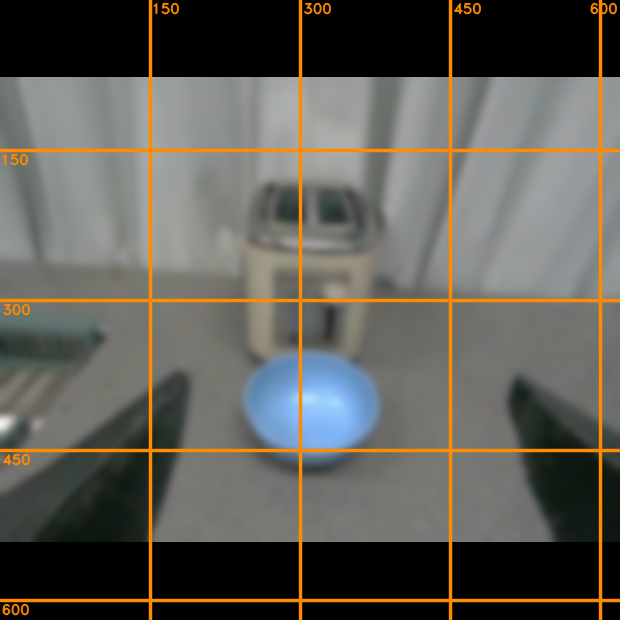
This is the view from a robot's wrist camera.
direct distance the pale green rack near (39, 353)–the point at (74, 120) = 351 mm
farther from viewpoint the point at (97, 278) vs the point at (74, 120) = the point at (97, 278)
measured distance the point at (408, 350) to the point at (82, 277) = 573 mm
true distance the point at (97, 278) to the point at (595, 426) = 752 mm
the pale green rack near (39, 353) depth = 576 mm
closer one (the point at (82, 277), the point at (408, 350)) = the point at (408, 350)
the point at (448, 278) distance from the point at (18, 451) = 651 mm
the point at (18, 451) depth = 380 mm
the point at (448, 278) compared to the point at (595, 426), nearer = the point at (595, 426)
